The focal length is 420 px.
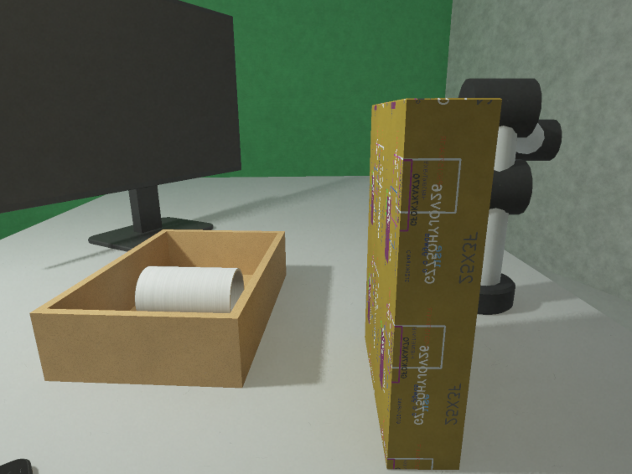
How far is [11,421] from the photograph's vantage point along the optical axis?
1.203 feet

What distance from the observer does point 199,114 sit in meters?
0.993

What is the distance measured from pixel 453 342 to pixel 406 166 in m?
0.123

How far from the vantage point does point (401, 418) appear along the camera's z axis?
0.298 metres

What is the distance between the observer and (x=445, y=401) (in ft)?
0.960

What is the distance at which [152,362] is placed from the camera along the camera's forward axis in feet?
1.333

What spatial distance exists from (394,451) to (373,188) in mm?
229

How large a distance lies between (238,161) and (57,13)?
0.518 meters

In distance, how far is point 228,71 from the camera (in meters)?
1.060

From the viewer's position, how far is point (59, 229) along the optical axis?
3.204 ft

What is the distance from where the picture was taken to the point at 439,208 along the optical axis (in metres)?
0.254

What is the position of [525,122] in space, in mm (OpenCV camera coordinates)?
(251, -137, 498)

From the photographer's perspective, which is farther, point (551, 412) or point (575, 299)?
point (575, 299)

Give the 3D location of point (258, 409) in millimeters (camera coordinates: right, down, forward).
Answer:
(-52, 156, 377)

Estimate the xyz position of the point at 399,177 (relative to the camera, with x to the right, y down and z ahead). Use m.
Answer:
(0.052, -0.037, 0.260)

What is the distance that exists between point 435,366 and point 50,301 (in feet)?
1.232

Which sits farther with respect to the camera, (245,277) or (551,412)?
(245,277)

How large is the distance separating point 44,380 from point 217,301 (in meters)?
0.184

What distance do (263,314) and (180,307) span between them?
9.7 cm

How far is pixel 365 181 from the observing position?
1.653 meters
